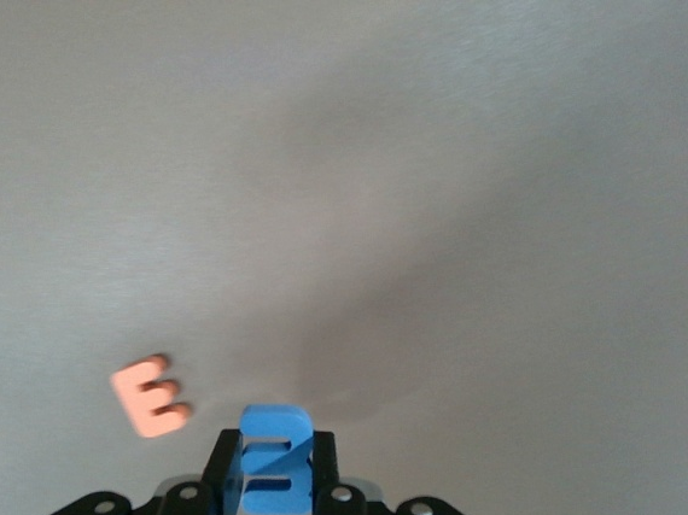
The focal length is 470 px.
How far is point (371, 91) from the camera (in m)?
0.174
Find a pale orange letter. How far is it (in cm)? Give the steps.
Location: (151, 399)
Endpoints: (135, 362), (169, 432)
Apparent size = sqrt((169 - 135)^2 + (432 - 362)^2) = 78 px
Physical size: about 3.3 cm
Distance = focal length * physical size / apparent size = 470 * 3.3 / 78 = 19.9 cm
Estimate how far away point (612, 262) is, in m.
0.186
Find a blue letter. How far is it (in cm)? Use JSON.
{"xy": [273, 463], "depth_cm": 15.1}
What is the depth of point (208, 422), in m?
0.203
